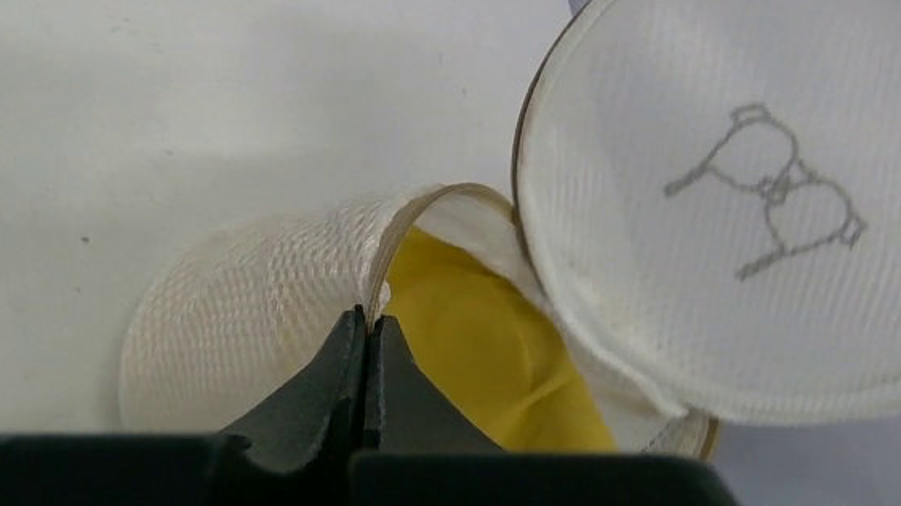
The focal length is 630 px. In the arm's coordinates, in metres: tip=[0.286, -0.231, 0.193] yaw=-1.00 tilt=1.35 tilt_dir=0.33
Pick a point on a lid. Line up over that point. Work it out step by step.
Lid: at (714, 149)
Spot straight below the gripper: (77, 391)
Offset right in the picture ≈ 0.083 m
Offset up in the picture ≈ 0.061 m
Picture right, in the arm's axes = (cos(yaw), sin(yaw)) = (cos(-1.00), sin(-1.00)) = (0.540, -0.841)
Picture up, in the arm's axes = (-sin(yaw), cos(yaw)) = (0.841, 0.540)
Move = offset right × picture right + offset up × picture up = 0.083 × (0.540, -0.841) + 0.061 × (0.841, 0.540) = (0.096, -0.037) m
Goal = tip + move = (0.286, -0.231) + (0.096, -0.037) = (0.382, -0.268) m
Length of the move = √(0.096² + (-0.037)²) = 0.103 m
Already lined up (within 0.02 m)? 0.103 ≥ 0.02, so no
